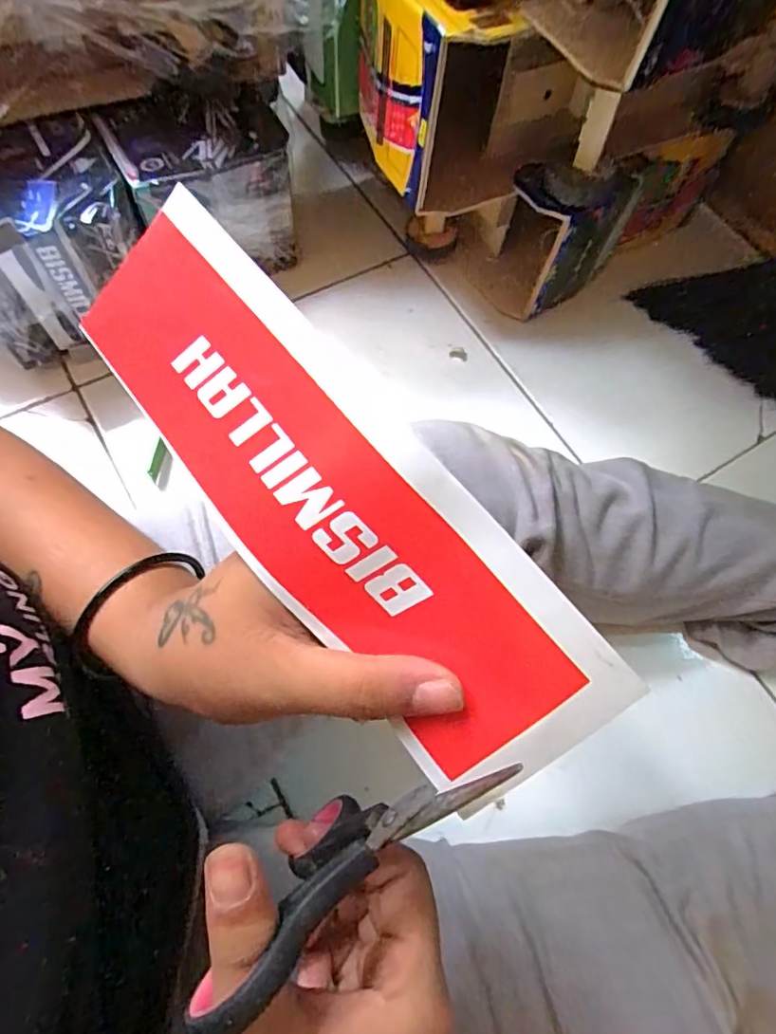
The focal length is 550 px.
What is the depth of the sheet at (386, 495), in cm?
16.7
